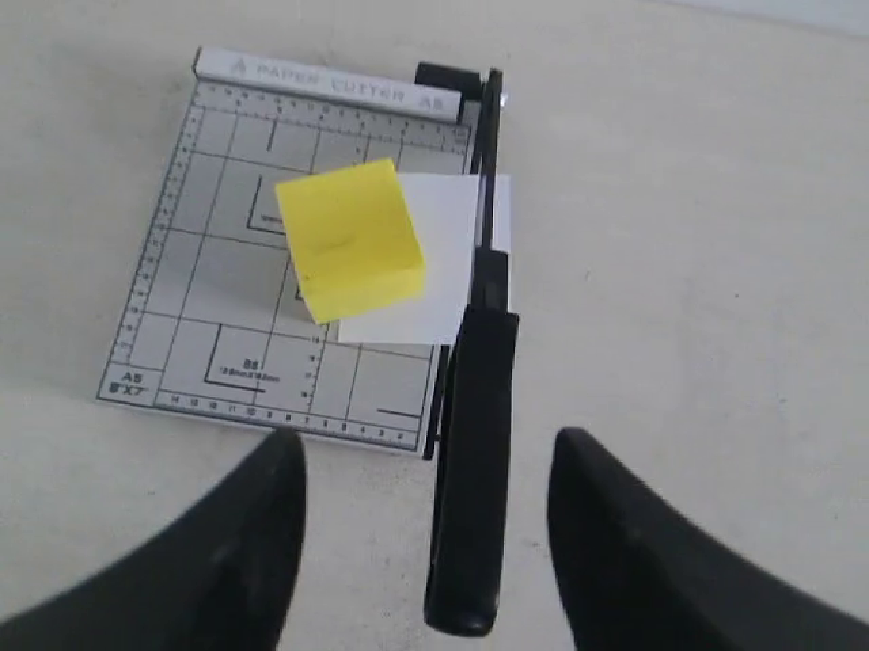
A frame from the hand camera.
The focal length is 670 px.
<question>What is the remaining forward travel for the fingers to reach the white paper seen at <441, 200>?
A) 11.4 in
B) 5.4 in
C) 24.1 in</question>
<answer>A</answer>
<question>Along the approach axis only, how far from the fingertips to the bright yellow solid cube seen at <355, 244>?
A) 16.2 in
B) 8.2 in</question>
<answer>B</answer>
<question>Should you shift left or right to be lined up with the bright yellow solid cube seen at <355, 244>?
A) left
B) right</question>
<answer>A</answer>
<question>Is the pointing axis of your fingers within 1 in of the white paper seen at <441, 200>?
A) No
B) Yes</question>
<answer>B</answer>
